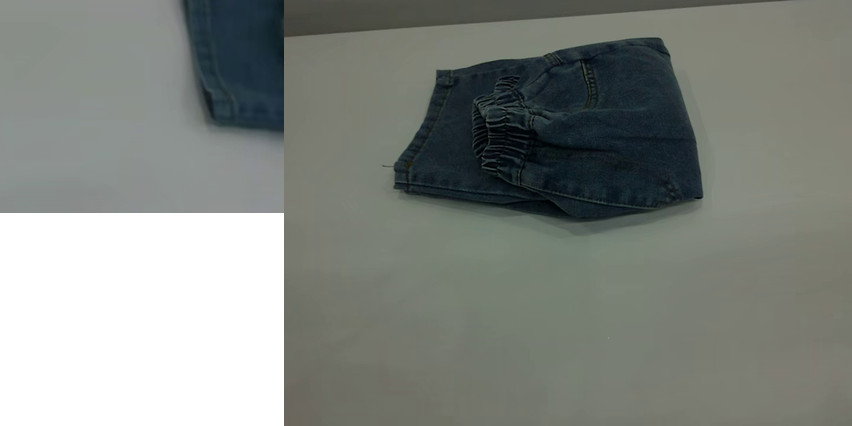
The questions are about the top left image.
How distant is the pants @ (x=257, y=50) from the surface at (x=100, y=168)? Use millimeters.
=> 188mm
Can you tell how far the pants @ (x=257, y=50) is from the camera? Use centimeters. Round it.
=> 58cm
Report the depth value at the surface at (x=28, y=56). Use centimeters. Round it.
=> 56cm
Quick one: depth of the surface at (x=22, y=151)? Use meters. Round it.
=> 0.50m
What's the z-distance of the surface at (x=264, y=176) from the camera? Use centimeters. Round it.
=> 50cm
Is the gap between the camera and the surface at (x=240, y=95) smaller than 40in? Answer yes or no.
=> Yes
